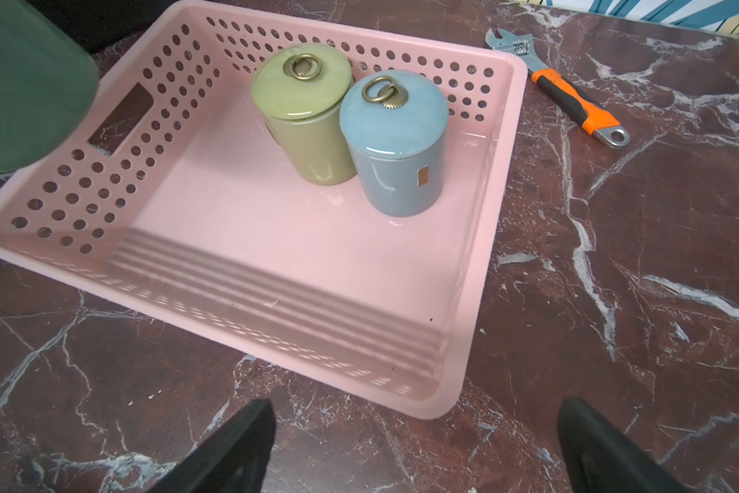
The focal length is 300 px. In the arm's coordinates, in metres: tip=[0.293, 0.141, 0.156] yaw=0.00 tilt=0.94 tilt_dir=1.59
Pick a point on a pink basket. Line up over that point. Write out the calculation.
Pink basket: pixel (169, 213)
Where the gripper would land: (418, 411)
Gap right in the picture ≈ -0.246 m
Gap up in the picture ≈ 0.157 m
Picture right, in the arm's axes = (cos(yaw), sin(yaw)) = (cos(0.00), sin(0.00)) = (1.000, 0.000)
Picture up, in the arm's axes = (-sin(yaw), cos(yaw)) = (0.000, 1.000)
Move = gap right × picture right + gap up × picture up = -0.246 × (1.000, 0.000) + 0.157 × (0.000, 1.000) = (-0.246, 0.157) m
New position = tip + move = (0.293, 0.141) + (-0.246, 0.157) = (0.047, 0.298) m
Distance to move = √((-0.246)² + 0.157²) = 0.292 m
Lined up already (within 0.02 m)? 0.292 ≥ 0.02, so no
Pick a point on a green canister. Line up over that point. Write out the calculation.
Green canister: pixel (301, 82)
Where the gripper would land: (418, 411)
Gap right in the picture ≈ -0.087 m
Gap up in the picture ≈ 0.199 m
Picture right, in the arm's axes = (cos(yaw), sin(yaw)) = (cos(0.00), sin(0.00)) = (1.000, 0.000)
Picture up, in the arm's axes = (-sin(yaw), cos(yaw)) = (0.000, 1.000)
Move = gap right × picture right + gap up × picture up = -0.087 × (1.000, 0.000) + 0.199 × (0.000, 1.000) = (-0.087, 0.199) m
New position = tip + move = (0.293, 0.141) + (-0.087, 0.199) = (0.206, 0.340) m
Distance to move = √((-0.087)² + 0.199²) = 0.217 m
Lined up already (within 0.02 m)? 0.217 ≥ 0.02, so no
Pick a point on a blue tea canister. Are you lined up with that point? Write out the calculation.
Blue tea canister: pixel (393, 108)
Where the gripper would land: (418, 411)
Gap right in the picture ≈ -0.018 m
Gap up in the picture ≈ 0.173 m
Picture right, in the arm's axes = (cos(yaw), sin(yaw)) = (cos(0.00), sin(0.00)) = (1.000, 0.000)
Picture up, in the arm's axes = (-sin(yaw), cos(yaw)) = (0.000, 1.000)
Move = gap right × picture right + gap up × picture up = -0.018 × (1.000, 0.000) + 0.173 × (0.000, 1.000) = (-0.018, 0.173) m
New position = tip + move = (0.293, 0.141) + (-0.018, 0.173) = (0.275, 0.314) m
Distance to move = √((-0.018)² + 0.173²) = 0.174 m
Lined up (within 0.02 m)? 0.174 ≥ 0.02, so no
